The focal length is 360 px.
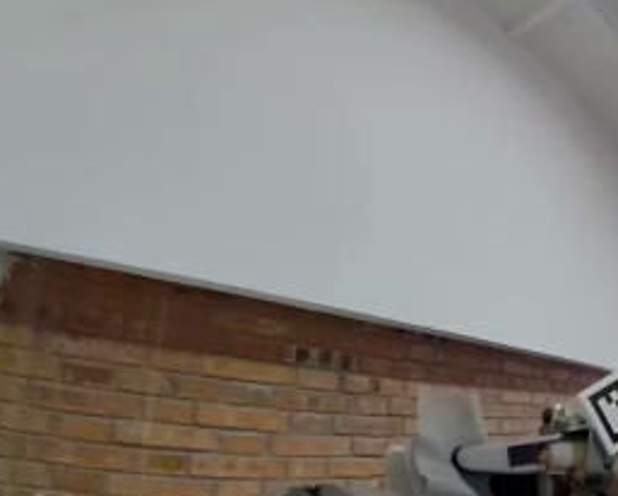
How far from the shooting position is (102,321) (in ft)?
2.334

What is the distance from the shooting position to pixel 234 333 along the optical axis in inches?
32.82

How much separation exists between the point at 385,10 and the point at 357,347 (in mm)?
1183

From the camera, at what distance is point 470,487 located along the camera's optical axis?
28.5 centimetres

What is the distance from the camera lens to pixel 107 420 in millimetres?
650

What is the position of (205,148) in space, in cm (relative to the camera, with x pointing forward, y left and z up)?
(77.3, 22.0, 22.0)

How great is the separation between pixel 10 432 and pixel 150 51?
2.933 ft

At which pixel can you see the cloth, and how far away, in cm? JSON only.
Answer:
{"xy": [441, 451], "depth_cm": 30.2}

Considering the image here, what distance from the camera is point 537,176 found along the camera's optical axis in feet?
4.609

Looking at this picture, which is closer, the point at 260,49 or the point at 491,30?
the point at 260,49

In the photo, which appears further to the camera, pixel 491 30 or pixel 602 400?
pixel 491 30

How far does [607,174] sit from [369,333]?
6.658 ft

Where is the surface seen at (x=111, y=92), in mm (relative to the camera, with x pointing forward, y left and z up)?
(713, 413, 346)

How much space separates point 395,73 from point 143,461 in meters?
1.299

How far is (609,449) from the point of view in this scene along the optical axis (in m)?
0.240

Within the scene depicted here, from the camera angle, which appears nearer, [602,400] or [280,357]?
[602,400]

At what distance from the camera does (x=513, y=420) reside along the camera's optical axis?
1.186 m

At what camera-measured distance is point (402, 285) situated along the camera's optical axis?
0.907 meters
